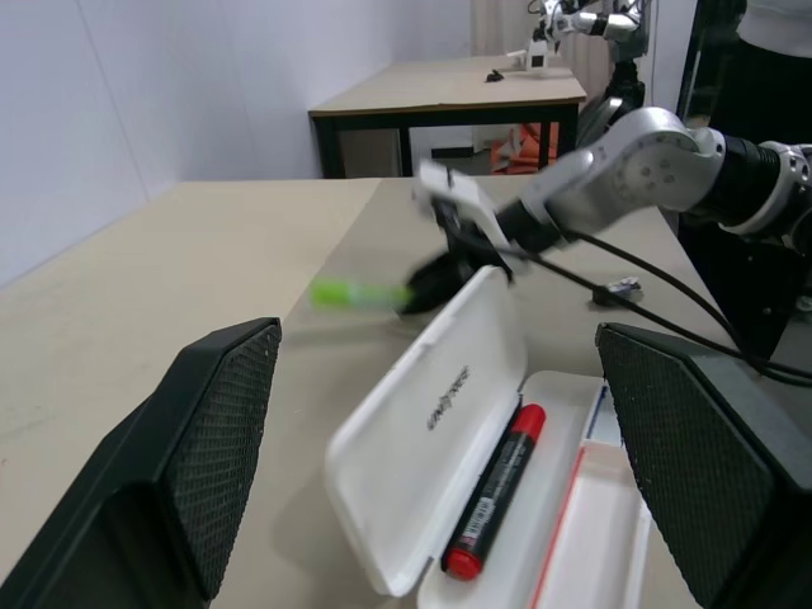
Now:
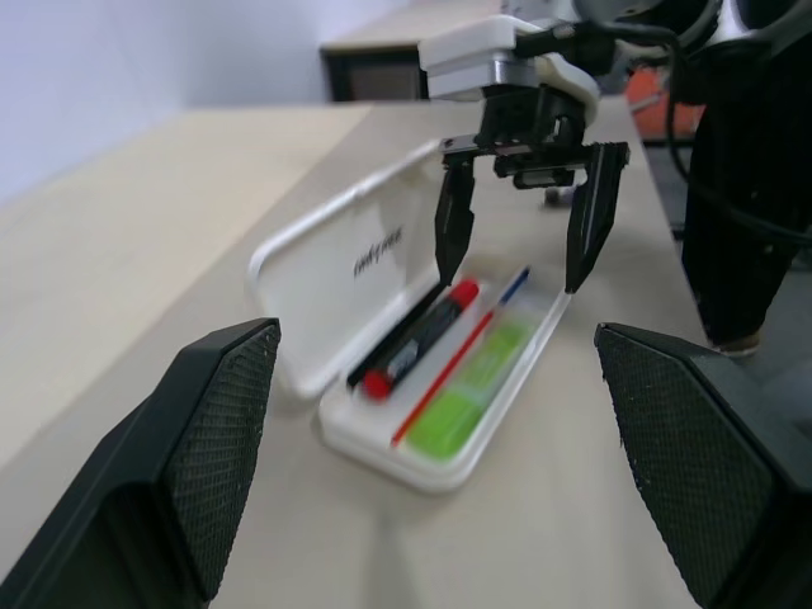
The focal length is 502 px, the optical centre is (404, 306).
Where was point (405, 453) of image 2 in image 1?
out of view
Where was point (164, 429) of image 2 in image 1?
on the gripper
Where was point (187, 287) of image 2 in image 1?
hidden
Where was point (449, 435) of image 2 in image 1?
out of view
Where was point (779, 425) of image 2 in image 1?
on the gripper
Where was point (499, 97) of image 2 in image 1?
moved
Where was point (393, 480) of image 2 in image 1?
out of view
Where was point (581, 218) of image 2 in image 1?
hidden
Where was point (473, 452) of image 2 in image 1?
out of view
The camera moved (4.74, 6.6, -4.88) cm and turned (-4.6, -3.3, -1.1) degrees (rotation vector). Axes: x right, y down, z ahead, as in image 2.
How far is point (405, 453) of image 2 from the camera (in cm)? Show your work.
In image 1: out of view, so can't triangulate
Depth ≈ 24.8 cm
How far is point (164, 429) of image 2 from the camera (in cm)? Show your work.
In image 1: it moves with the camera, so can't triangulate
Depth ≈ 6.2 cm
